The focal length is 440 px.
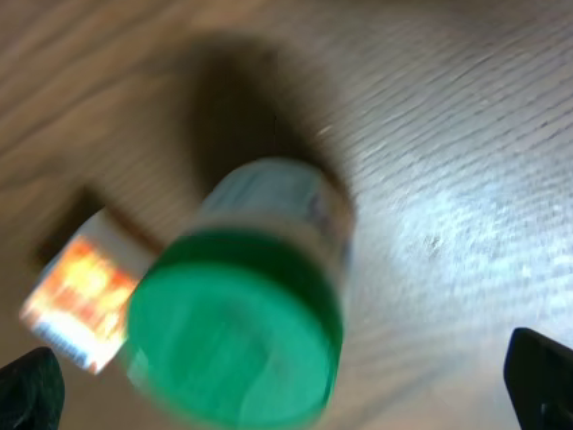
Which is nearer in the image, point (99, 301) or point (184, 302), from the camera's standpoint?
point (184, 302)

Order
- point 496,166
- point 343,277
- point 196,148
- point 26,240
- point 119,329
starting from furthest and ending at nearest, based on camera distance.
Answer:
1. point 26,240
2. point 119,329
3. point 196,148
4. point 496,166
5. point 343,277

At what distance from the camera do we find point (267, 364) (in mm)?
127

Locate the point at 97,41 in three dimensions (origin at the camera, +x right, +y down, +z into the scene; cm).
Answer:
(-7.9, -7.3, 18.0)

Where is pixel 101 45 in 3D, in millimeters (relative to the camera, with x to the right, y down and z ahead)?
(-77, -71, 180)

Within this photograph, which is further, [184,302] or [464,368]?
[464,368]

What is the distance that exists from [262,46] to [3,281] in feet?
0.707

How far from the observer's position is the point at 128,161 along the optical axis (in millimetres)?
203

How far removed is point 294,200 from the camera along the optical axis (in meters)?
0.157

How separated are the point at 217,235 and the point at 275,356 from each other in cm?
3.9

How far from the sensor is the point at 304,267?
0.128 meters

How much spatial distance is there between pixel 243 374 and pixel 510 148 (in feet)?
0.410

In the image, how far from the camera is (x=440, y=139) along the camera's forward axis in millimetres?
168

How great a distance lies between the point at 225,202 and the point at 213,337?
0.156 ft

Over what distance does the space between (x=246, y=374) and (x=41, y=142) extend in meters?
0.157

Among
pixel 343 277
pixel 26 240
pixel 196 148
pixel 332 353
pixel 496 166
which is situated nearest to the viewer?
pixel 332 353

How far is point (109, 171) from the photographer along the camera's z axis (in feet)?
0.681

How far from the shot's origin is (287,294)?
0.386 ft

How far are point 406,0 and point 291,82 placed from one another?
0.049 m

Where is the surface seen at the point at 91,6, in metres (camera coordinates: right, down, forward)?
(-0.079, -0.084, 0.174)

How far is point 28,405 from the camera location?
0.268 ft

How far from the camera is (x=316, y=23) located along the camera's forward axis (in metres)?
0.159
